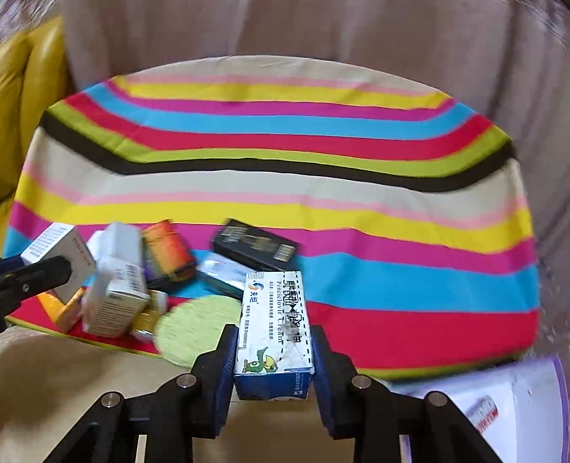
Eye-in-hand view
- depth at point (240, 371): 3 inches
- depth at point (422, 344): 9 inches
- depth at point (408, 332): 9 inches
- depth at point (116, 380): 7 inches
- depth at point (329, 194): 15 inches
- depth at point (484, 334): 9 inches
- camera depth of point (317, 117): 21 inches
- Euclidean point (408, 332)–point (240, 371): 8 inches
